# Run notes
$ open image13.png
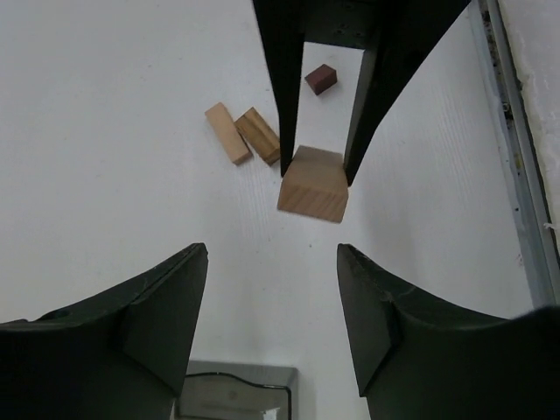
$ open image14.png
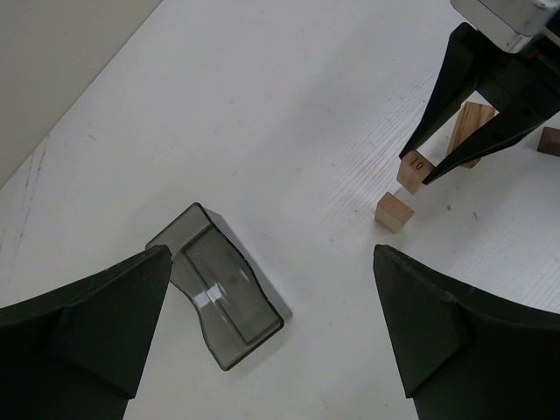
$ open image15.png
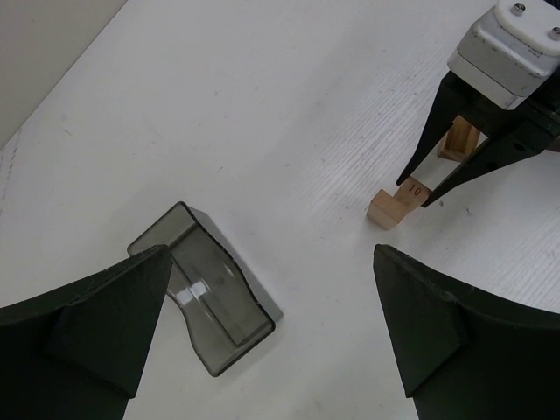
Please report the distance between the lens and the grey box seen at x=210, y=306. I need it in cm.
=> 39.5
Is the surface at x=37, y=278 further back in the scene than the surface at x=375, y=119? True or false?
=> True
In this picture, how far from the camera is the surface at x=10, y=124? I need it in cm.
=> 46.1
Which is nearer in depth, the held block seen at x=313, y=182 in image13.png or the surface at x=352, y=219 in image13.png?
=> held block seen at x=313, y=182 in image13.png
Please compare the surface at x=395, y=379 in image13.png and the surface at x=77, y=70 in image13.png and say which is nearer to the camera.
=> surface at x=395, y=379 in image13.png
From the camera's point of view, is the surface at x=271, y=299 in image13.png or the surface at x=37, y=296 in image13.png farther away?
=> surface at x=37, y=296 in image13.png
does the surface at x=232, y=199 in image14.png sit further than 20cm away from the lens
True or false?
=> True
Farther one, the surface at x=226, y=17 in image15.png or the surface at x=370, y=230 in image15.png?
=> surface at x=226, y=17 in image15.png
